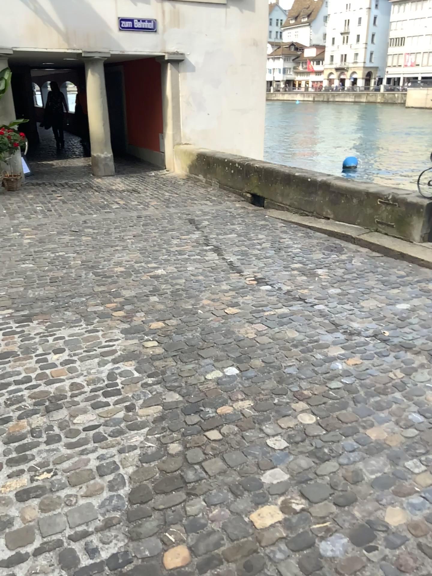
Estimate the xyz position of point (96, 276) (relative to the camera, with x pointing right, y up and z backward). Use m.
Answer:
(-1.02, 0.04, -4.13)

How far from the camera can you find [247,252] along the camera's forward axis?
4977 mm

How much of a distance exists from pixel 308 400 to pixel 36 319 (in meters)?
1.94

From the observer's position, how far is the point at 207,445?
7.15 ft

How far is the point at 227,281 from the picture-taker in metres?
4.15

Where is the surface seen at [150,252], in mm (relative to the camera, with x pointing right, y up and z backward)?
(-648, 299, -4832)

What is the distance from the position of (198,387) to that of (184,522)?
901mm

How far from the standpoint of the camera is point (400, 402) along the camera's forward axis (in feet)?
8.27

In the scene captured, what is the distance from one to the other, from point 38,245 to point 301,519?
402 centimetres

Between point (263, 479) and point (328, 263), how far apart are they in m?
3.01

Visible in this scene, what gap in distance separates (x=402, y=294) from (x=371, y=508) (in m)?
2.41

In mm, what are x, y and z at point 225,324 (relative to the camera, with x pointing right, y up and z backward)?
(70, -297, -3363)

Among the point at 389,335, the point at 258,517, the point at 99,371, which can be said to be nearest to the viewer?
the point at 258,517

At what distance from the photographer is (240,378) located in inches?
107

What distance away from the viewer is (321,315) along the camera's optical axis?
139 inches

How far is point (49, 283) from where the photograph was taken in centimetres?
395

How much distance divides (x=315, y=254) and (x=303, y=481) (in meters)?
3.25

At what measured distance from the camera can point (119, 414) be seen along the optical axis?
238 cm

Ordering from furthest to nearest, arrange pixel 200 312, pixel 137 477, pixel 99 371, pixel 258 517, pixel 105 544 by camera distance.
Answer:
pixel 200 312
pixel 99 371
pixel 137 477
pixel 258 517
pixel 105 544

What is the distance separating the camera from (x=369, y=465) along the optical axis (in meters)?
2.07

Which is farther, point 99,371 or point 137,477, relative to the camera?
point 99,371

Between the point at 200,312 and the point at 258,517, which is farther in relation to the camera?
the point at 200,312
